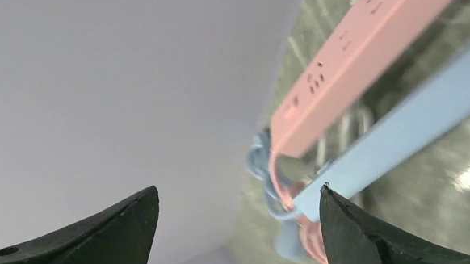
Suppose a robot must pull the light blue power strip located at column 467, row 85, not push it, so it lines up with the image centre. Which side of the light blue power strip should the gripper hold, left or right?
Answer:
Left
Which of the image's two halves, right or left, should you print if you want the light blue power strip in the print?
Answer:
Right
